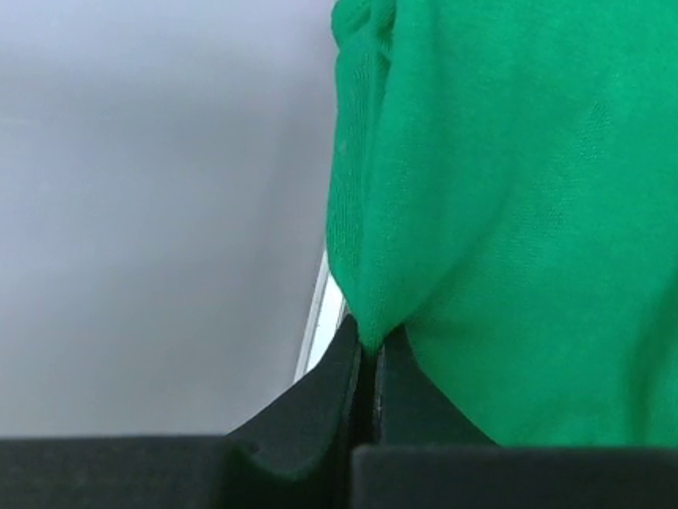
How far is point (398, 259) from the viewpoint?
141 mm

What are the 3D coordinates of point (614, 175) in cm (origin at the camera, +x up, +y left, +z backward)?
(2.0, -7.1, -15.2)

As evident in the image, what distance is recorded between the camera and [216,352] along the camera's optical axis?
234 mm

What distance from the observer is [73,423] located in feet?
0.609

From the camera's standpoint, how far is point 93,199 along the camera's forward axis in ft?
0.566

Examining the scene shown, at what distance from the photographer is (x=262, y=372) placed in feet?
0.849

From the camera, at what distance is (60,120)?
0.517 ft

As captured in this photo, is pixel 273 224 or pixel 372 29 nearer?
pixel 372 29

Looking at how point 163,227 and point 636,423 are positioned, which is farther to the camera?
point 163,227

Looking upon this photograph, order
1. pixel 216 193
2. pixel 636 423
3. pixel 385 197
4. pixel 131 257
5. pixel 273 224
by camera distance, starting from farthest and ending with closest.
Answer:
pixel 273 224 → pixel 216 193 → pixel 131 257 → pixel 636 423 → pixel 385 197

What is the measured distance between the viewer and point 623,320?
15.8 centimetres

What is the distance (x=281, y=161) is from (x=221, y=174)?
31 mm

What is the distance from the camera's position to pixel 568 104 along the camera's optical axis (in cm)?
15.3

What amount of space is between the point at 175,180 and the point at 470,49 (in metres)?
0.099

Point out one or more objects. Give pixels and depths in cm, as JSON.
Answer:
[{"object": "green t-shirt", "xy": [604, 227], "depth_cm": 15.4}]

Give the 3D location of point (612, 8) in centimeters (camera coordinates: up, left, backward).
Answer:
(6.2, -6.9, -14.9)

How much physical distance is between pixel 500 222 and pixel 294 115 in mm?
108

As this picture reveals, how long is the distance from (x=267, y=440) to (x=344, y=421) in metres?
0.012
